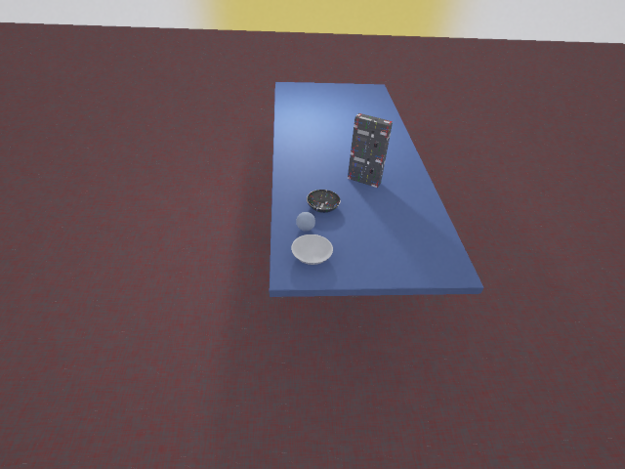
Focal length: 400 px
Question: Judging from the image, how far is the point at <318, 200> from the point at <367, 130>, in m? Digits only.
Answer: 0.284

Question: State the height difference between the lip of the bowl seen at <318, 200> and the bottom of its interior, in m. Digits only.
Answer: 0.030

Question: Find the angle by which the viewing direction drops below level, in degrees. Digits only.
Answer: 42

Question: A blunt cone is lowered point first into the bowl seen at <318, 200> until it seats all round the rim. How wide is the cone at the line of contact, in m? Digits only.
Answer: 0.109

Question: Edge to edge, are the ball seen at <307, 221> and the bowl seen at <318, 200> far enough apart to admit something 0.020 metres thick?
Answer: Yes

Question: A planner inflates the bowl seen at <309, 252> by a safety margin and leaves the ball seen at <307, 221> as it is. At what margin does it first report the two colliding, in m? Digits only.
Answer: 0.032

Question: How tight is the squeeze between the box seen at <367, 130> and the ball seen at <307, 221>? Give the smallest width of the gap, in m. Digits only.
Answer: 0.299

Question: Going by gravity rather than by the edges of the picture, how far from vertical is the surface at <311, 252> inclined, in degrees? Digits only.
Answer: 89

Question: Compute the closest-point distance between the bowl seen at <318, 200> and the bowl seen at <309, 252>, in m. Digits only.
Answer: 0.122

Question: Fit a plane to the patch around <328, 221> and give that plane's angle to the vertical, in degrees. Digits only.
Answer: 90

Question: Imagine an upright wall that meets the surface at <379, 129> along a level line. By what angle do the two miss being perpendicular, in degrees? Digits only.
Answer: 89

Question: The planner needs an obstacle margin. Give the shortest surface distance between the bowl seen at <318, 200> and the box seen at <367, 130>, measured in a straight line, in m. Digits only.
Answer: 0.143

